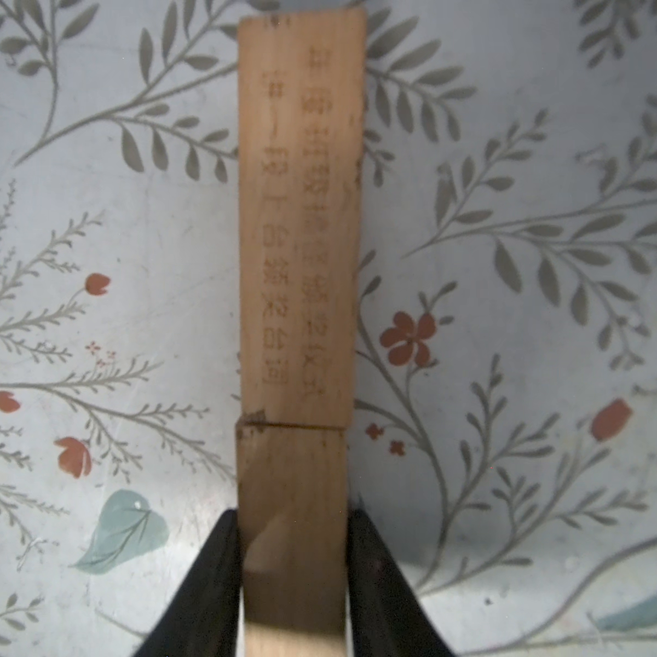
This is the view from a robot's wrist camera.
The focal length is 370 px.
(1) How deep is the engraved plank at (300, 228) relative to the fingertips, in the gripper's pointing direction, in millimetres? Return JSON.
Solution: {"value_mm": 10}
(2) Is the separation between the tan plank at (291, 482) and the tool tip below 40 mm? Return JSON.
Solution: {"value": true}
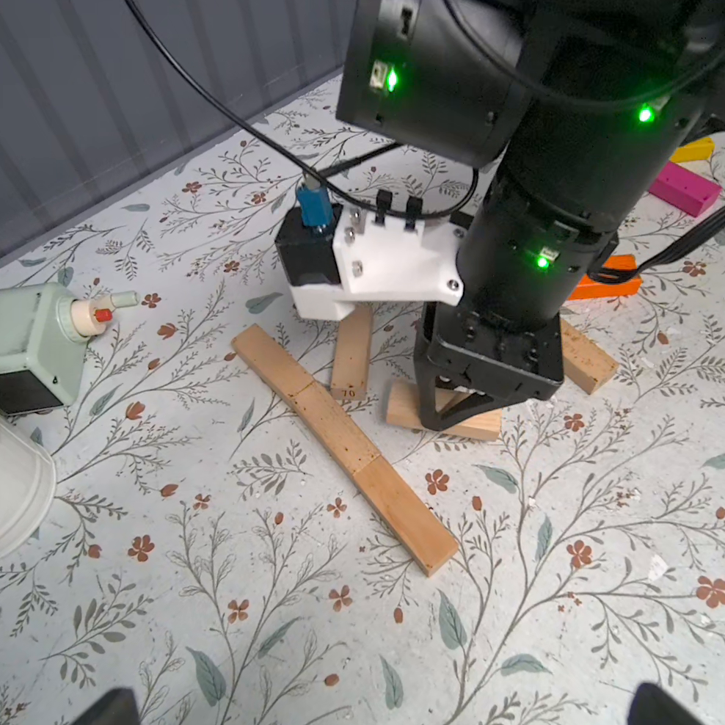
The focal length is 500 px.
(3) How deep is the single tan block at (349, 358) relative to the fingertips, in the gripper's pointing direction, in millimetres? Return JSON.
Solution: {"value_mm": 286}
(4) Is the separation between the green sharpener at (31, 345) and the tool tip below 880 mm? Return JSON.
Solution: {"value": true}
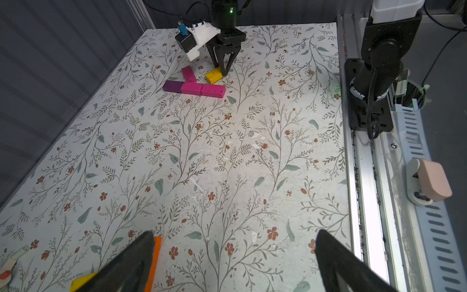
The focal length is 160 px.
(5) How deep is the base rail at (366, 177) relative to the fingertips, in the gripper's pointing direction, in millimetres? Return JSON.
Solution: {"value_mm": 169}
